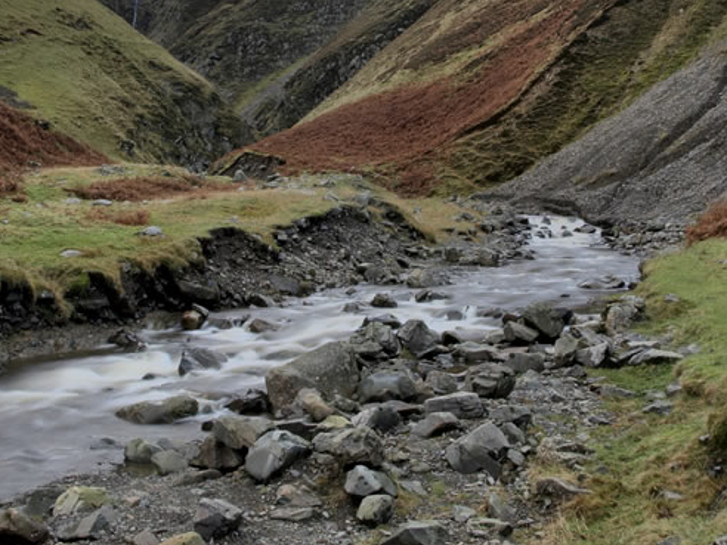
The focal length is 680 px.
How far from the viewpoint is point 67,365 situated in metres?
16.1

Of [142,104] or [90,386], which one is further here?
[142,104]

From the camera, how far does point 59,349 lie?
17.0 meters

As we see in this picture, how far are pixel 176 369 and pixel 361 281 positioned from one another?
35.3ft

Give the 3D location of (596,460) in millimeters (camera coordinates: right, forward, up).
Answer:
(2881, 8640, -2297)

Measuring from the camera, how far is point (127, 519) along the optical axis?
8352 millimetres

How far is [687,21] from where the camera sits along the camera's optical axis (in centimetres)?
5072

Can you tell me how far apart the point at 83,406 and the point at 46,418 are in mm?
743

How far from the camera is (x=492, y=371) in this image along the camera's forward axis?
40.1ft

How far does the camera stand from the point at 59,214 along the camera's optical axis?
74.9 ft

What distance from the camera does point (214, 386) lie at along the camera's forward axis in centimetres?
1480

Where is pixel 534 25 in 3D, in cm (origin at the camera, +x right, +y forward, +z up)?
(1675, 6508, 2422)

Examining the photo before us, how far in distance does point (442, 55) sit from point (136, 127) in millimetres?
32953

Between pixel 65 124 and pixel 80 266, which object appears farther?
pixel 65 124

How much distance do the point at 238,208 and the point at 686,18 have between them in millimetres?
41644

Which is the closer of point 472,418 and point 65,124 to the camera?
point 472,418

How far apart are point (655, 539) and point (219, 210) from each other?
75.0 ft

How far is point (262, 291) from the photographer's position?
22.6 m

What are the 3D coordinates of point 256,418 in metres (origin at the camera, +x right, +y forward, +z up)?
(-1.65, 10.85, -2.24)

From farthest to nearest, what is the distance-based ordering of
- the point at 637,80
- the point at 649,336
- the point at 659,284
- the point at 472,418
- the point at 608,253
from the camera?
the point at 637,80, the point at 608,253, the point at 659,284, the point at 649,336, the point at 472,418

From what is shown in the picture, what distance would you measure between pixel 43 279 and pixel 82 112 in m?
45.6

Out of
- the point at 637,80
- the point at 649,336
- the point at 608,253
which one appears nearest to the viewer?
the point at 649,336

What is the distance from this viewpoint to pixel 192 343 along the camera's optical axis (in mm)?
17907
